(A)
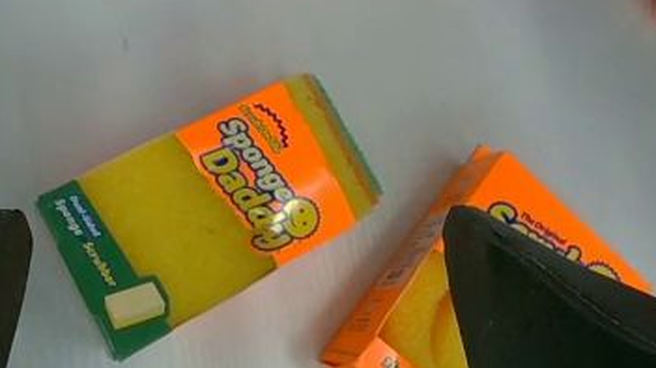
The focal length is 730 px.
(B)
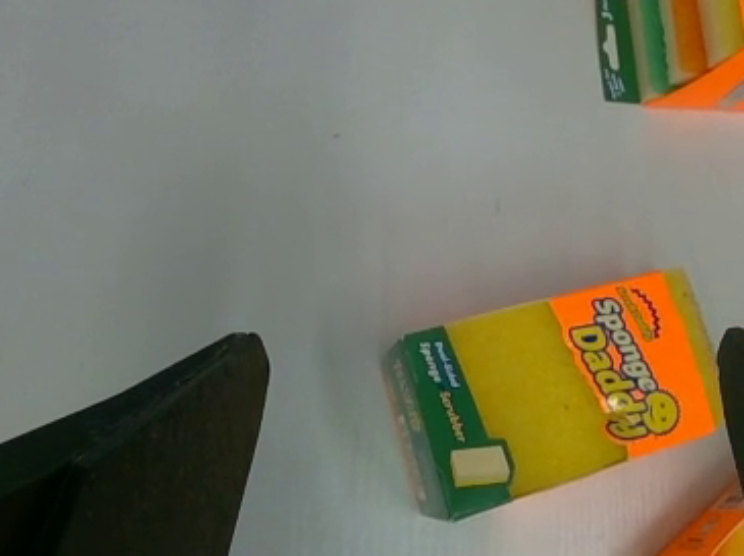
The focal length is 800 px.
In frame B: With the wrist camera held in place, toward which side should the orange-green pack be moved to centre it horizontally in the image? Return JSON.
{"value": "left"}

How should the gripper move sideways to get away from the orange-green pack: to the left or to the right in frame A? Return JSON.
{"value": "right"}

